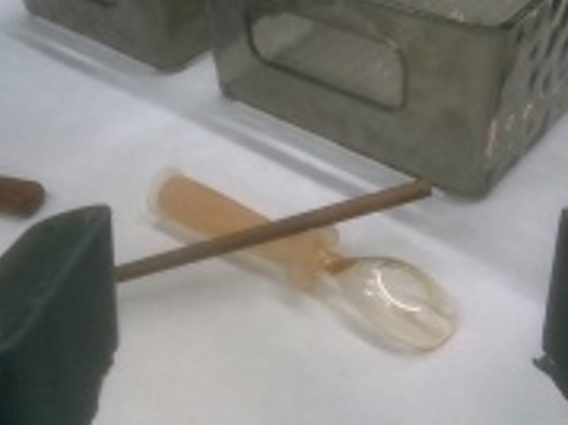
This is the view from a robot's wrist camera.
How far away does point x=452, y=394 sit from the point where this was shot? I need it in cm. 21.4 cm.
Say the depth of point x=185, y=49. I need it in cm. 37.3 cm.
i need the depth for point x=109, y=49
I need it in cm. 40.1 cm.
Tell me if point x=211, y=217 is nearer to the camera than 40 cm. Yep.
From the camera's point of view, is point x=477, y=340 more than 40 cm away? Nope.
